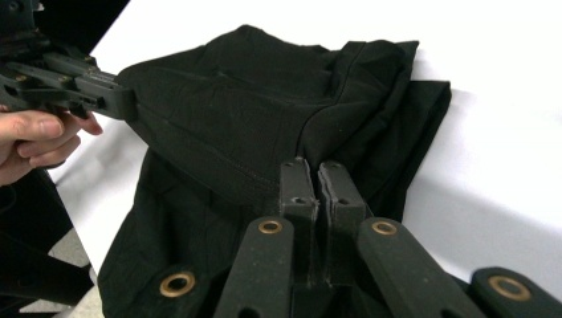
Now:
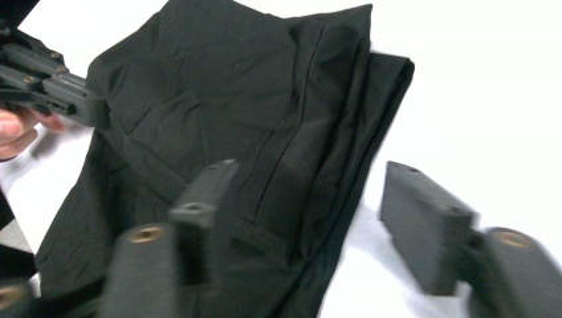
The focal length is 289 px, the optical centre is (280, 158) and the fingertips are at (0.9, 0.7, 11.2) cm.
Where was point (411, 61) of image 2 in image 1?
[450, 88]
